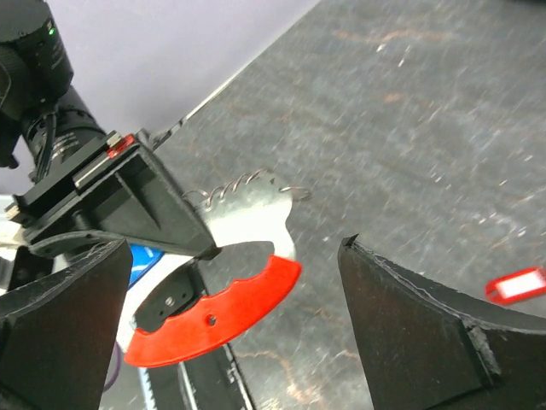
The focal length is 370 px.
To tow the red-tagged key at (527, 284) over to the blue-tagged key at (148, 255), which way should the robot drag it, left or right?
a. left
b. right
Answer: a
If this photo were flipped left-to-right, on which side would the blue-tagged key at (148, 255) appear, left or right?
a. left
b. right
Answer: b
